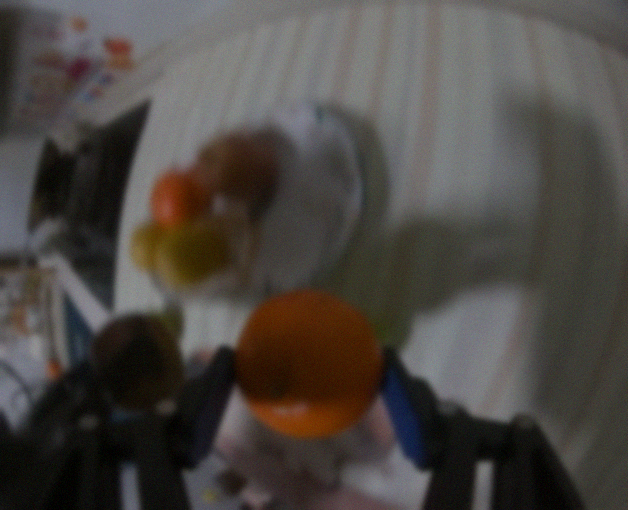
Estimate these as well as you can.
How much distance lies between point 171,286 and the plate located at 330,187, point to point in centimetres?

15 centimeters

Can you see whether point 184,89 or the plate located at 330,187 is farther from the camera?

Point 184,89

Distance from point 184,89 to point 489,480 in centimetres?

57 centimeters

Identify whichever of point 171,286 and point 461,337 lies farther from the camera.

Point 171,286

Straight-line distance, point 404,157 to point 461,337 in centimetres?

13 centimeters

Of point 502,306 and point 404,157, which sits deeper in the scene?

Point 404,157

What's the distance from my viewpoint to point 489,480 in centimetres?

13 centimeters

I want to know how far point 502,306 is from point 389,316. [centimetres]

8 centimeters

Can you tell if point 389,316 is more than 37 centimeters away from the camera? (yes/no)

No

